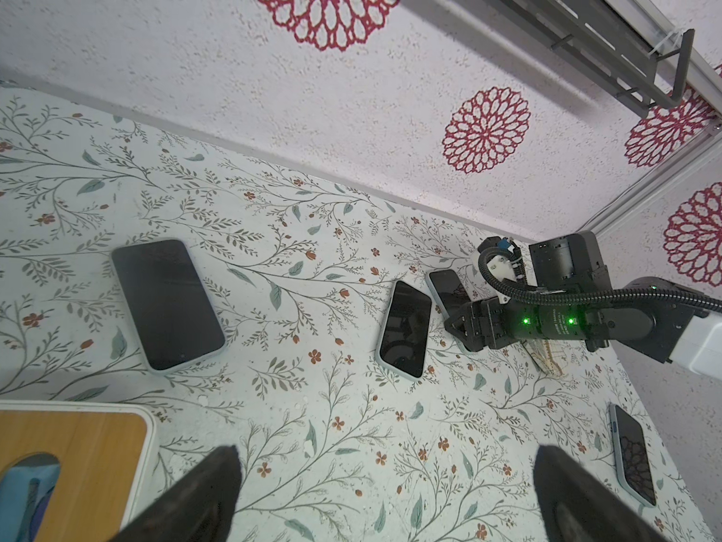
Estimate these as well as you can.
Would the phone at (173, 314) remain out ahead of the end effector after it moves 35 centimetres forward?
No
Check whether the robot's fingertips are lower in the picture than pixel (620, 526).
No
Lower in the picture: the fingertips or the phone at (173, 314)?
The fingertips
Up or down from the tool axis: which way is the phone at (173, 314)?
Down
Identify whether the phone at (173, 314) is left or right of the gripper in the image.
Left
